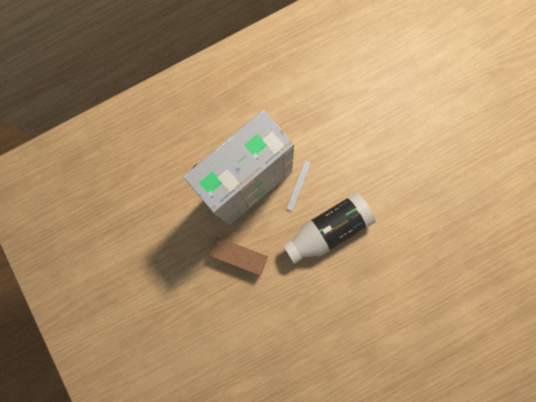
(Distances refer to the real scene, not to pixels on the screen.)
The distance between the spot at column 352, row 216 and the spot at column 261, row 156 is 17.4 cm.
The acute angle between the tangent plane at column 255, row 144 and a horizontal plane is 0 degrees.
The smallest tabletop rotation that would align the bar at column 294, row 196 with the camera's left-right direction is 69 degrees.
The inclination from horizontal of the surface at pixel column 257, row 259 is 0 degrees.
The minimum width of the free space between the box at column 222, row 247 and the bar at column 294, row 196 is 7.3 cm.
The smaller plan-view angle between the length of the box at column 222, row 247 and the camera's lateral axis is 21 degrees.
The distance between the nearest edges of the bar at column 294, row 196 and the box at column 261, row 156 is 1.2 cm.
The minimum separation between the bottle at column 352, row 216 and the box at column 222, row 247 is 2.6 cm.
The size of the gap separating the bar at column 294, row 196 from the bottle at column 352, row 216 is 3.1 cm.
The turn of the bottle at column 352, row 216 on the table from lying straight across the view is 31 degrees.
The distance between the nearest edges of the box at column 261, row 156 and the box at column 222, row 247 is 2.2 cm.
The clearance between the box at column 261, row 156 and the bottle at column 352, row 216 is 7.0 cm.
